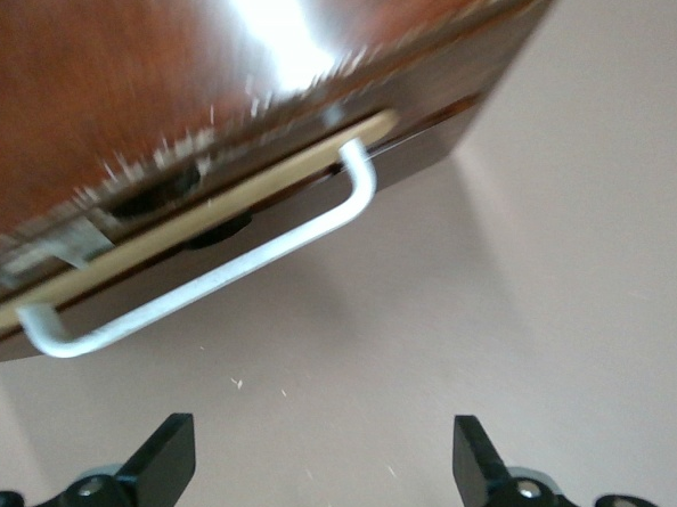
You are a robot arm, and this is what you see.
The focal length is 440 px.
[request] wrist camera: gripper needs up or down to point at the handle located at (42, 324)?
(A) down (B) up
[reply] (B)
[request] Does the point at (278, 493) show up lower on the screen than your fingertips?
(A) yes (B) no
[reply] (A)
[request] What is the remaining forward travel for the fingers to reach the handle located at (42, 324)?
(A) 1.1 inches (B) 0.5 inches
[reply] (A)
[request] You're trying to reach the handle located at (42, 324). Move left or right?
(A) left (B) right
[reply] (A)
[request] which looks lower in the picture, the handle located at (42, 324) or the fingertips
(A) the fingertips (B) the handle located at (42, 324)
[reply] (A)
